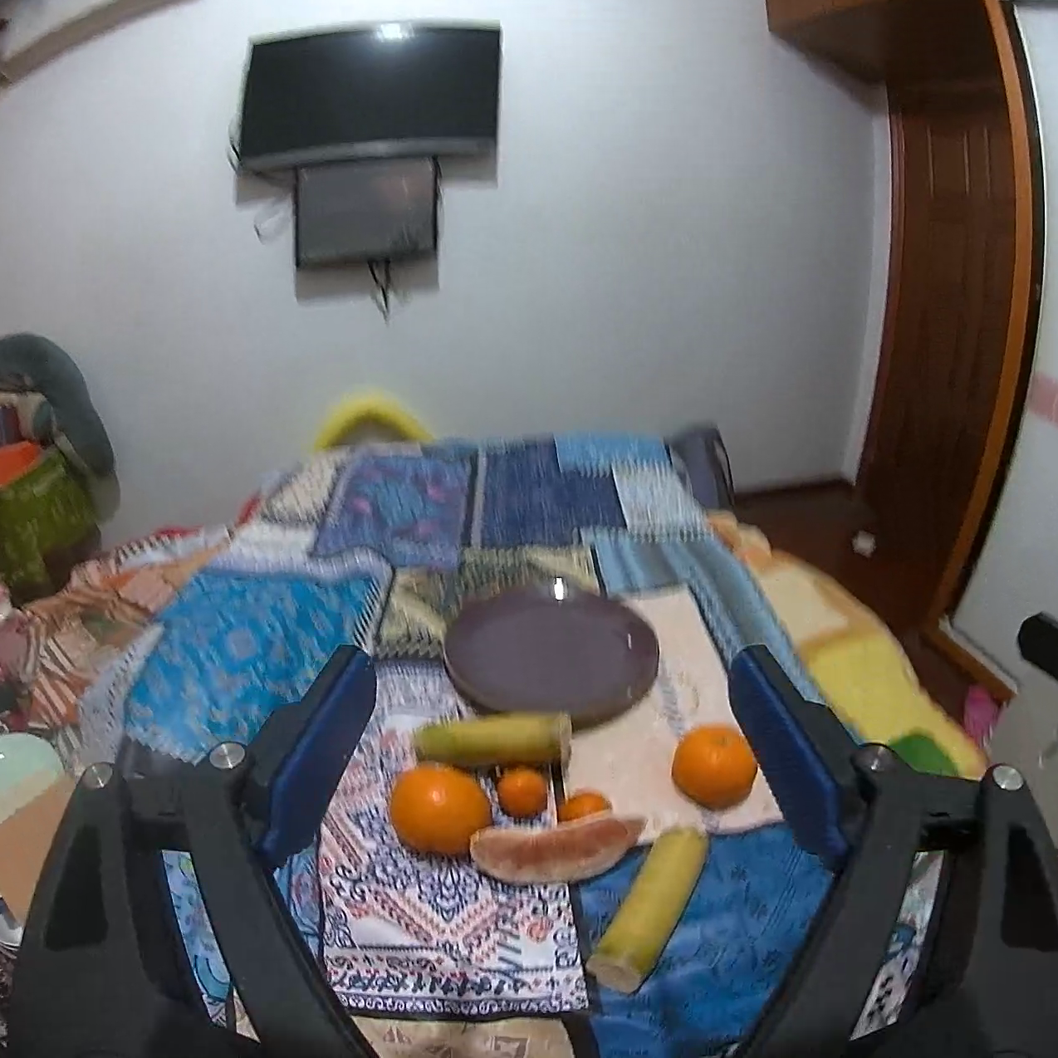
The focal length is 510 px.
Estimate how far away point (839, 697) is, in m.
0.401
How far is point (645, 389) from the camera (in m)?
1.677
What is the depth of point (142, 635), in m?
0.369
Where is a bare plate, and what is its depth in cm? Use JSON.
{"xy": [554, 660], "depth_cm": 44.7}
